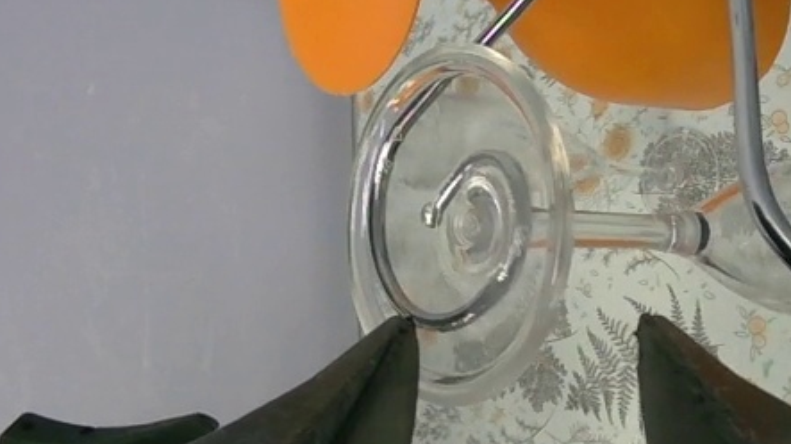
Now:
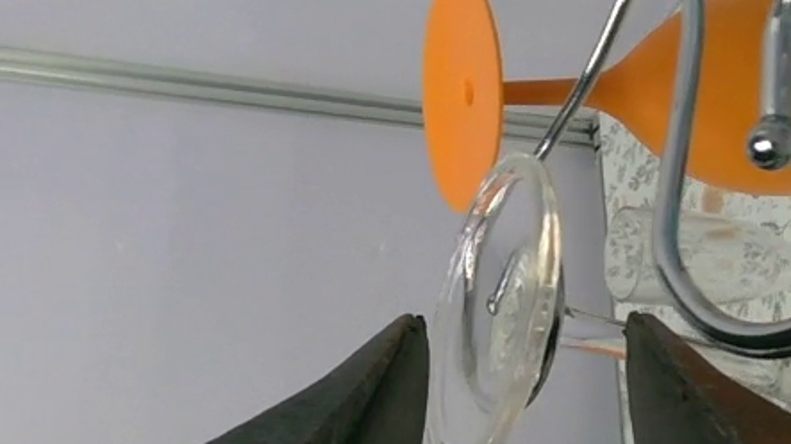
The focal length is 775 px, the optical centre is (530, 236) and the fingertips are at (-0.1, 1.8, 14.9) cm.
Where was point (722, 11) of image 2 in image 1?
out of view
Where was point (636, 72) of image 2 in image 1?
out of view
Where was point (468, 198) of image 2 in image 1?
[356, 85]
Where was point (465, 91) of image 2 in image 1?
out of view
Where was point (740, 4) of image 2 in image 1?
out of view
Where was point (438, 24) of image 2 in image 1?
out of view
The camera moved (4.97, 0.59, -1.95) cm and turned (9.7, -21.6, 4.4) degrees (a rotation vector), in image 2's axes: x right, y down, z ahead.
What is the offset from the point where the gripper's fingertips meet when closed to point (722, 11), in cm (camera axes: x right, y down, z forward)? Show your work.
Match in image 1: out of view, so can't triangulate
Estimated depth ≈ 26.2 cm
Right of the camera = (x - centre x) · depth / focal length = (722 - 530) · 26.2 / 775 = 6.5 cm
Down from the camera = (y - centre y) · depth / focal length = (11 - 236) · 26.2 / 775 = -7.6 cm
From the fingertips = (right, down, depth) - fingertips = (6.5, -7.6, 26.2) - (-0.1, 1.8, 14.9) = (6.6, -9.4, 11.3) cm
Is that point where the fingertips would close? no
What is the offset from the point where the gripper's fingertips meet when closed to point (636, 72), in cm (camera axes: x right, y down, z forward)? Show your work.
Match in image 1: out of view, so can't triangulate
Estimated depth ≈ 25.6 cm
Right of the camera = (x - centre x) · depth / focal length = (636 - 530) · 25.6 / 775 = 3.5 cm
Down from the camera = (y - centre y) · depth / focal length = (72 - 236) · 25.6 / 775 = -5.4 cm
From the fingertips = (right, down, depth) - fingertips = (3.5, -5.4, 25.6) - (-0.1, 1.8, 14.9) = (3.6, -7.2, 10.7) cm
Is that point where the fingertips would close? no
